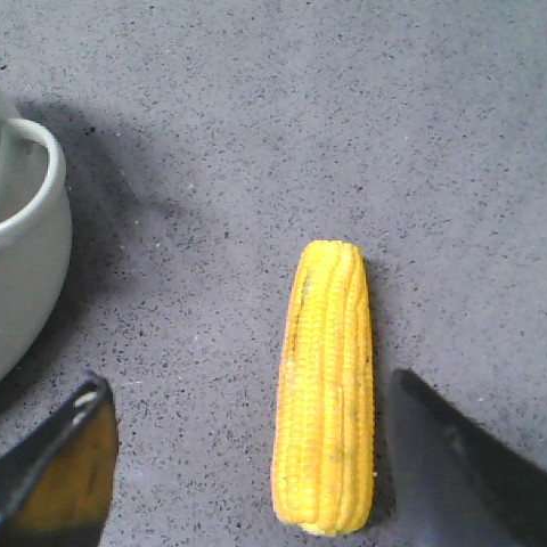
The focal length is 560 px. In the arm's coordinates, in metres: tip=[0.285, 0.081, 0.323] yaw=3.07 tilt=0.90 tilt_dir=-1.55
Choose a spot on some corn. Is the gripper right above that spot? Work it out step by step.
Corn: pixel (323, 467)
Where the gripper would land: (295, 511)
Offset right in the picture ≈ 0.015 m
Offset up in the picture ≈ 0.018 m
Picture right, in the arm's axes = (cos(yaw), sin(yaw)) = (cos(3.07), sin(3.07)) = (-0.997, 0.072)
Picture up, in the arm's axes = (-sin(yaw), cos(yaw)) = (-0.072, -0.997)
Move = offset right × picture right + offset up × picture up = 0.015 × (-0.997, 0.072) + 0.018 × (-0.072, -0.997) = (-0.016, -0.017) m
Target = tip + move = (0.285, 0.081) + (-0.016, -0.017) = (0.269, 0.064) m
Distance to move = √((-0.016)² + (-0.017)²) = 0.023 m
Lined up (within 0.02 m)? 0.023 ≥ 0.02, so no
